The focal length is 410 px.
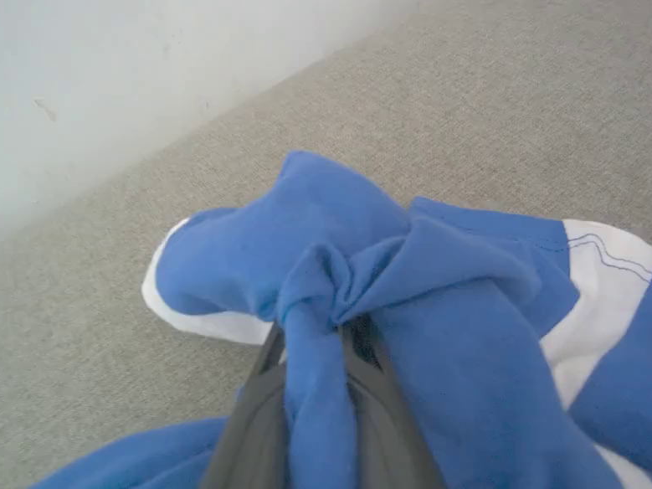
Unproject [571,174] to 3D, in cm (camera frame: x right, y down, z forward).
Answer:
(12.8, -3.6, 21.0)

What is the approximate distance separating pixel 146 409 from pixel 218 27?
1.038ft

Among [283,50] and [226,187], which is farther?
[283,50]

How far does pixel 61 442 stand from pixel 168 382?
0.154ft

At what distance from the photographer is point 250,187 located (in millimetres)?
235

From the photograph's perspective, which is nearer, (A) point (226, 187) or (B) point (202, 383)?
(B) point (202, 383)

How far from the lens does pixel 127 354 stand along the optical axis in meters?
0.183

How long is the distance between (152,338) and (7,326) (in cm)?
8.5

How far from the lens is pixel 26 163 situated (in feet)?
1.117

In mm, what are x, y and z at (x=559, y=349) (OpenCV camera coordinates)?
(85, 38, 145)

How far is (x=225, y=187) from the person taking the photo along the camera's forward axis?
0.240 metres

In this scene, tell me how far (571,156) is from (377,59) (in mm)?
158

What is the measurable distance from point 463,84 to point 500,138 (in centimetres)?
5.9

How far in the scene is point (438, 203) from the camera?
19.8 centimetres

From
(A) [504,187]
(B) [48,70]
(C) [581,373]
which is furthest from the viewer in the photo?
(B) [48,70]

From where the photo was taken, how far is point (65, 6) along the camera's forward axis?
284 mm

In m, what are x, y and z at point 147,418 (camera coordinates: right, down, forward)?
(-0.071, 0.070, 0.163)

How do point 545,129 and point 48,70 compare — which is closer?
point 545,129

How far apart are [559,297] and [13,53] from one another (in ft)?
1.212

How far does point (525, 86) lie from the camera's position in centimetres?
25.9

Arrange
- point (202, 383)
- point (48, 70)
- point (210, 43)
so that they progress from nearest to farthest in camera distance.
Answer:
point (202, 383), point (48, 70), point (210, 43)

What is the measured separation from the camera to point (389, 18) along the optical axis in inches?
17.63

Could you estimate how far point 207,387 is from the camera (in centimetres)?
16.7
